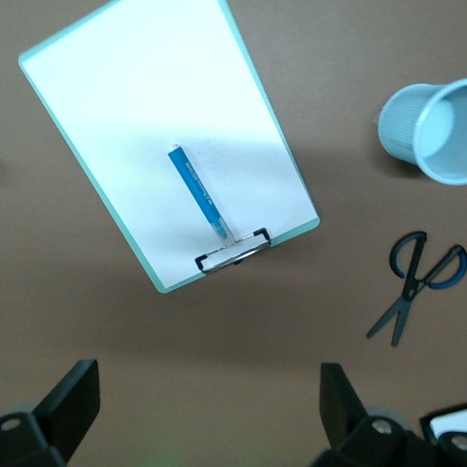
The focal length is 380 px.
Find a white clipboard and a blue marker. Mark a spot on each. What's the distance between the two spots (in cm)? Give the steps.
White clipboard: pixel (119, 97), depth ≈ 40.5 cm
Blue marker: pixel (199, 195), depth ≈ 42.7 cm
Difference in the image plane ≈ 13.4 cm
Depth difference = 42.7 - 40.5 = 2.2 cm
Straight-line distance = √(difference in the image plane² + depth difference²) = √(13.4² + 2.2²) = 13.6 cm
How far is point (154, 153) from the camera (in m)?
0.425
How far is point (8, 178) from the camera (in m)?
0.438
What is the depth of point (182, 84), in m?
0.400
